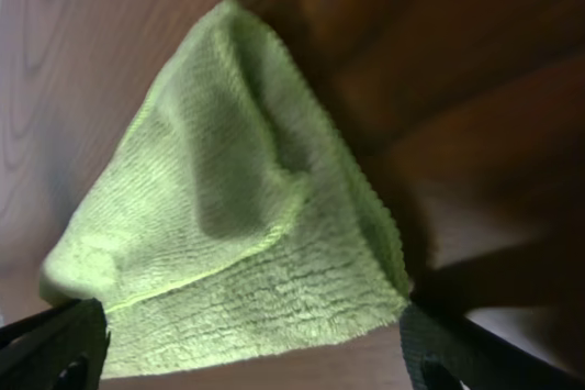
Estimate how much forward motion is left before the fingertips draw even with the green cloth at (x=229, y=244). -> 1.2 in.
